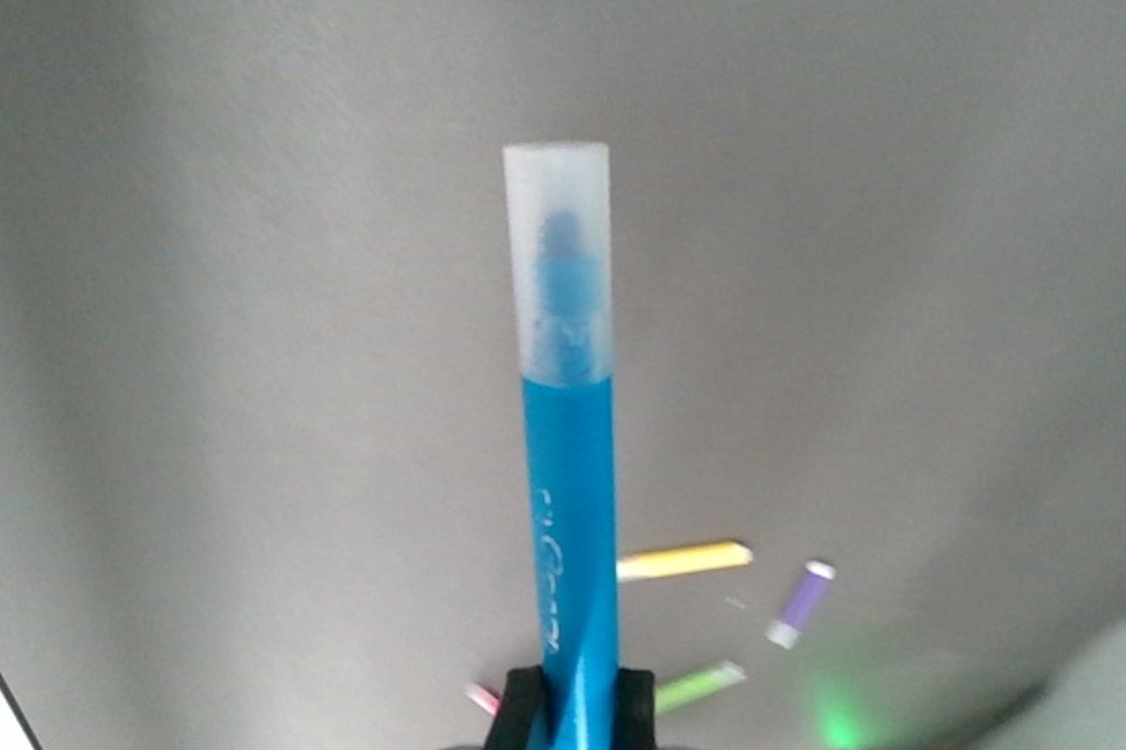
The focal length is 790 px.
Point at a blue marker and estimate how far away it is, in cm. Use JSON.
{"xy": [557, 182], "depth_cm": 11.1}
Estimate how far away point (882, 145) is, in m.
0.47
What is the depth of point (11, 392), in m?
0.51
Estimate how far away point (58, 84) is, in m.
0.39
